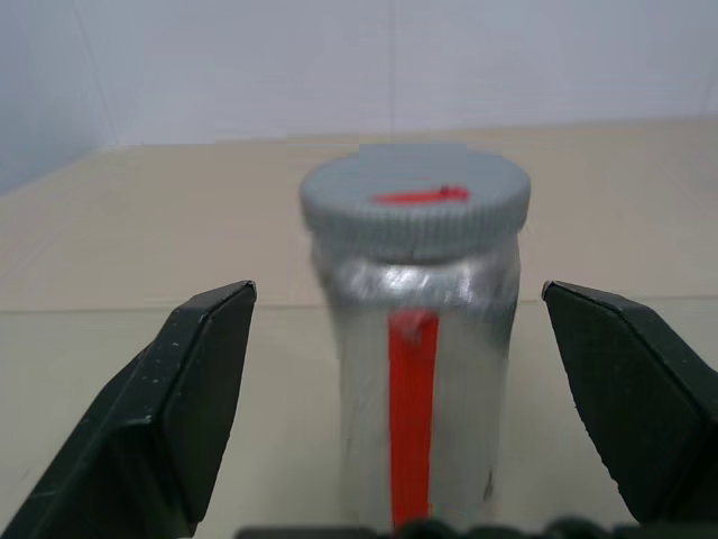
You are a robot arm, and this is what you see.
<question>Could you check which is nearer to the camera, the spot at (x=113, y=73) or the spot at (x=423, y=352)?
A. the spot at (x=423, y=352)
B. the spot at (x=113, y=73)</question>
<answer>A.</answer>
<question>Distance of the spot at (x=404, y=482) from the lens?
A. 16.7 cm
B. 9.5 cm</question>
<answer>B.</answer>
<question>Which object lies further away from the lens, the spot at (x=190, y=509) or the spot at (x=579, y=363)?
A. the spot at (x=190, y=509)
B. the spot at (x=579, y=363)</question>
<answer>B.</answer>
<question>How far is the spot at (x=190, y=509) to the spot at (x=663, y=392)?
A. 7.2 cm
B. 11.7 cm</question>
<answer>A.</answer>
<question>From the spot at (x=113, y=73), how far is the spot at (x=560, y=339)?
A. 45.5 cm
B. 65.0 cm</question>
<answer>B.</answer>
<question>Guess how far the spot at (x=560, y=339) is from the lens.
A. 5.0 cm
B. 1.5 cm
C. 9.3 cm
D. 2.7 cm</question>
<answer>C.</answer>
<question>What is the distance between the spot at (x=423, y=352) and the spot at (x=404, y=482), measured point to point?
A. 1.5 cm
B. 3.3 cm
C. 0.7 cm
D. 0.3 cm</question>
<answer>B.</answer>
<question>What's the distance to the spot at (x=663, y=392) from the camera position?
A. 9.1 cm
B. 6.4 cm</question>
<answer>B.</answer>
